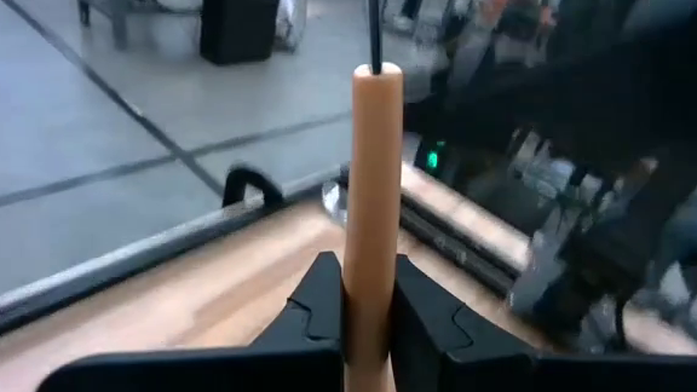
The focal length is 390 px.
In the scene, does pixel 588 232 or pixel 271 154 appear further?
pixel 271 154

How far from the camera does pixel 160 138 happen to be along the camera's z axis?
1982 millimetres

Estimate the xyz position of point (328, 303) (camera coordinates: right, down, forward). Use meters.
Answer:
(-0.004, 0.020, 0.074)

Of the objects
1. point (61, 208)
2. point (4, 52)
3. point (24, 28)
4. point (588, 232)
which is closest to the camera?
point (588, 232)

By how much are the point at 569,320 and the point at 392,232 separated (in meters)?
0.514

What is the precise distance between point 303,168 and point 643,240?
181.9 cm

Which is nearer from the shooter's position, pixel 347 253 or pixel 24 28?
pixel 347 253

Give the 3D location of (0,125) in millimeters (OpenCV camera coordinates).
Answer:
(-1570, -319, 1731)

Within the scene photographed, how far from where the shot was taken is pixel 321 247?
529mm

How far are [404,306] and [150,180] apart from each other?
183.9cm

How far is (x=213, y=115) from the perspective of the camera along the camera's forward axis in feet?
7.620

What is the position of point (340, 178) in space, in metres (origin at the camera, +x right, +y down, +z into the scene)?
(-0.013, -0.028, 0.646)

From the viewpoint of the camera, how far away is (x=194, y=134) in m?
2.095

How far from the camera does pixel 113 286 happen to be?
397 mm

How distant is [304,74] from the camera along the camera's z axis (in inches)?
127.80

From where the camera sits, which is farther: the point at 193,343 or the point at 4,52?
the point at 4,52

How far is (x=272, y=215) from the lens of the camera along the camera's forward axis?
55.2 centimetres

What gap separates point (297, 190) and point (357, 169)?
0.505 metres

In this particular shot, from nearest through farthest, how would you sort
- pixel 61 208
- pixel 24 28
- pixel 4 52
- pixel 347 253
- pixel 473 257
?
1. pixel 347 253
2. pixel 473 257
3. pixel 61 208
4. pixel 4 52
5. pixel 24 28

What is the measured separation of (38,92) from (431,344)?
8.533ft

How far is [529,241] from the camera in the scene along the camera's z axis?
66.0 centimetres

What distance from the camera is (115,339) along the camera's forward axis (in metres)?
0.356

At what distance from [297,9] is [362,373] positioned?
4.308m
